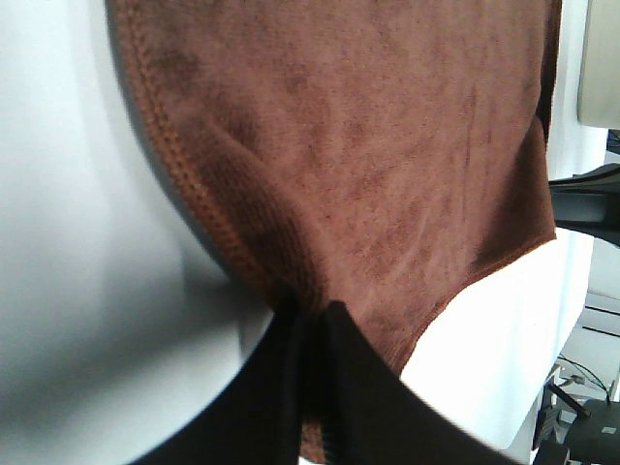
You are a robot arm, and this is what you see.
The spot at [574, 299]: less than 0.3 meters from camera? Nope
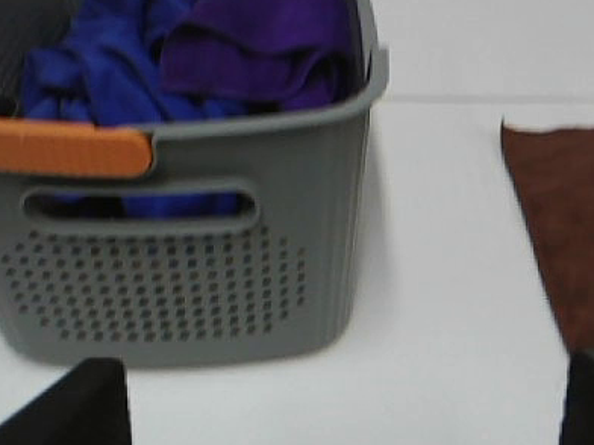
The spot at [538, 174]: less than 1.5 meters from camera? Yep
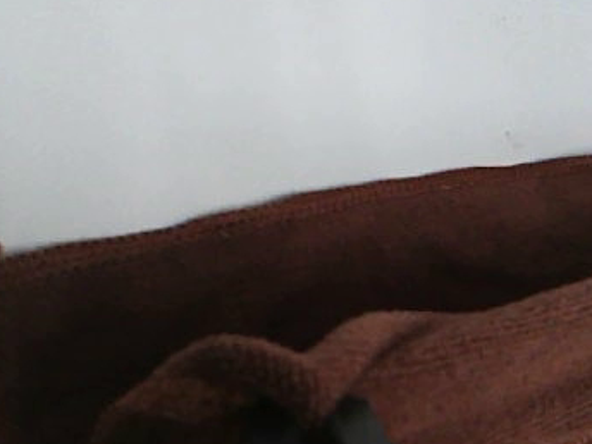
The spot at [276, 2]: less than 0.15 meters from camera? Nope
